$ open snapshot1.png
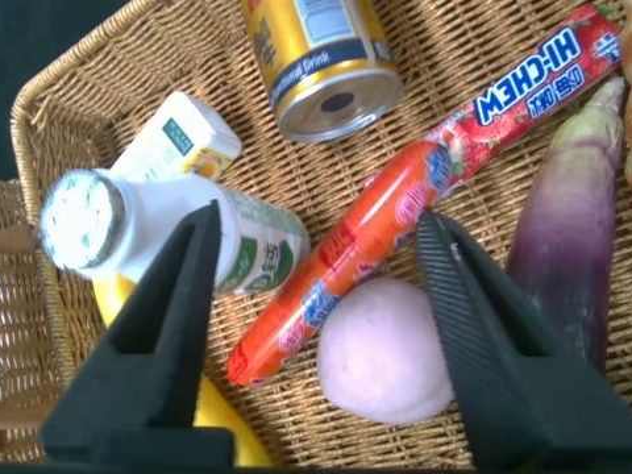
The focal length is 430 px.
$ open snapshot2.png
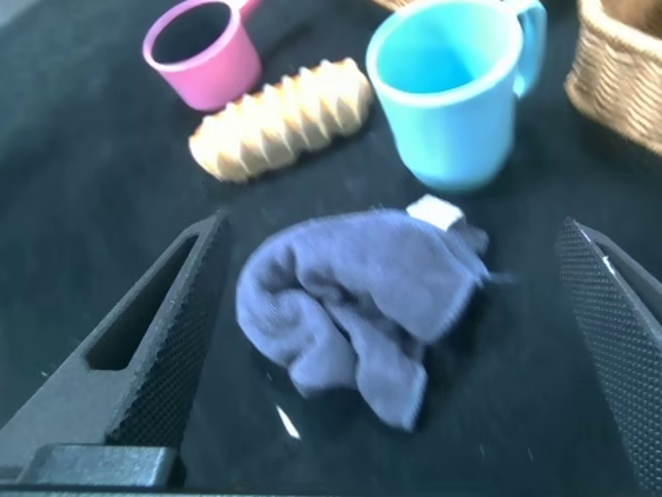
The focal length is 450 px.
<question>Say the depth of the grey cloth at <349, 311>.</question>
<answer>around 24.5 cm</answer>
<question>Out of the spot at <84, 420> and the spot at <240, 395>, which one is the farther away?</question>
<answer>the spot at <240, 395></answer>
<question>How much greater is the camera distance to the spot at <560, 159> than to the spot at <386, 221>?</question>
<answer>around 3.9 cm</answer>
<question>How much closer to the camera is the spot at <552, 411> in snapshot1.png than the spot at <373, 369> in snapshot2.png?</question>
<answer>15.5 cm</answer>
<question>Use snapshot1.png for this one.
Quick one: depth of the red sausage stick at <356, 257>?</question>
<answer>around 20.3 cm</answer>
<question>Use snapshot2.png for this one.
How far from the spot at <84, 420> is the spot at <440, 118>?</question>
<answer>around 20.4 cm</answer>
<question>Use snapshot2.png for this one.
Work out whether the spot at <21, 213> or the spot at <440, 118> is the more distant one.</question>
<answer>the spot at <21, 213></answer>
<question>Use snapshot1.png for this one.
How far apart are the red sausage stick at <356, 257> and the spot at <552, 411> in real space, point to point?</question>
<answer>around 12.9 cm</answer>
